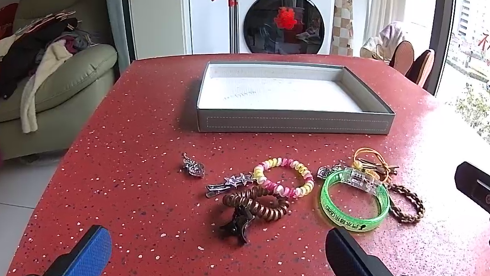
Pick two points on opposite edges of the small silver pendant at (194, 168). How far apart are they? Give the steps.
True span ≈ 3.0 cm
Opposite edges: (182, 161), (204, 175)
Span in pixels = √((204 − 182)² + (175 − 161)²) = 26 px
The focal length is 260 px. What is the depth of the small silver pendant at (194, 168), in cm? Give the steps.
Depth = focal length × true span / span in pixels = 260 × 3.0 / 26 = 30.0 cm
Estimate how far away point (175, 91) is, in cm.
46.2
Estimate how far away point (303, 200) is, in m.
0.241
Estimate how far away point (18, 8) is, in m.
1.178
